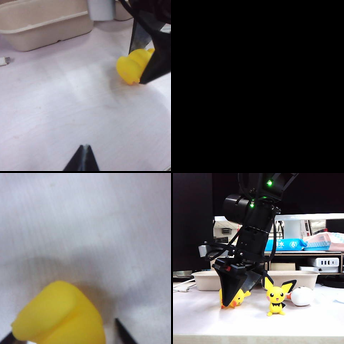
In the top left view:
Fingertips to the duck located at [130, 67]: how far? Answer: About 13.0 cm.
